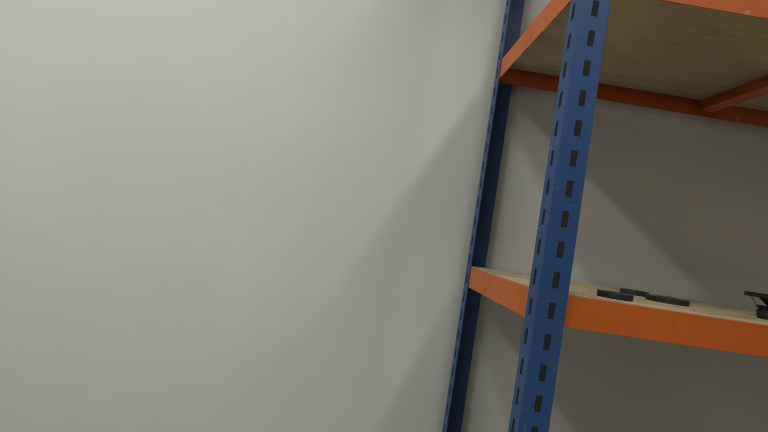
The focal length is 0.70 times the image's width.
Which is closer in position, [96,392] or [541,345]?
[541,345]

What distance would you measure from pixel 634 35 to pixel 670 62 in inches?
5.41

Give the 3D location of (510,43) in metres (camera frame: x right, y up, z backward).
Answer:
(0.262, 0.358, -1.131)

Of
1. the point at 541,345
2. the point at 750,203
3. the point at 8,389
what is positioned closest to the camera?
the point at 541,345

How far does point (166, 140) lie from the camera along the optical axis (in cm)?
111.8

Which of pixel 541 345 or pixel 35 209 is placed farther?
pixel 35 209

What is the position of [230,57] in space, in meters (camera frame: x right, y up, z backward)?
(-0.317, 0.327, -1.127)

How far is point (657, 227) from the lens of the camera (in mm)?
1158

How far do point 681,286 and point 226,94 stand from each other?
3.401 feet

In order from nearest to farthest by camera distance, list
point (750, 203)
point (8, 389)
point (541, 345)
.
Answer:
point (541, 345), point (8, 389), point (750, 203)

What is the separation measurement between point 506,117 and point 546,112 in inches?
3.76

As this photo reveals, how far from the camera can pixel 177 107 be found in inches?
44.10

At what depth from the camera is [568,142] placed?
0.675 metres

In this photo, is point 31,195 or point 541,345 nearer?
point 541,345

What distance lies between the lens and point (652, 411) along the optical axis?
45.21 inches

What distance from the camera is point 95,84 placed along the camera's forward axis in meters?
1.114

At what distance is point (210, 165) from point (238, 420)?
0.523m

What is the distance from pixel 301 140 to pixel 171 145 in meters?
0.265

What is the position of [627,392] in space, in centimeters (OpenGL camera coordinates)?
(51.2, -37.1, -114.7)

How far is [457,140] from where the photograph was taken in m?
1.144

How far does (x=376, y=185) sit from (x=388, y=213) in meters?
0.063

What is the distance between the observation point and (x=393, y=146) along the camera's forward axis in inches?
44.80

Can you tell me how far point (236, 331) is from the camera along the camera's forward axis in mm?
1114
